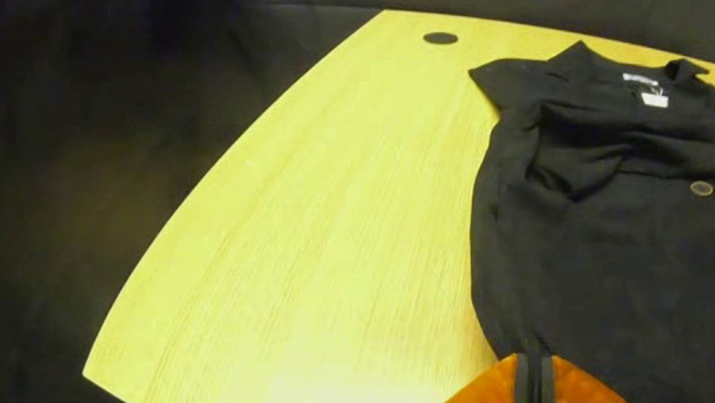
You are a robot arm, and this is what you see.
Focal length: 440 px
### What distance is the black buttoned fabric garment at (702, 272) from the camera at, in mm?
208 millimeters

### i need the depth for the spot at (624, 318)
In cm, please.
20.0 centimeters

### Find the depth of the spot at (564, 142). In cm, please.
32.4 centimeters

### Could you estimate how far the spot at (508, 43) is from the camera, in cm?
56.5 centimeters

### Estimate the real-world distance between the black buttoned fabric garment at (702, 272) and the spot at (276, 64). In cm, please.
90.5 centimeters

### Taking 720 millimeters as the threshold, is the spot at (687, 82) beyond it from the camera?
No

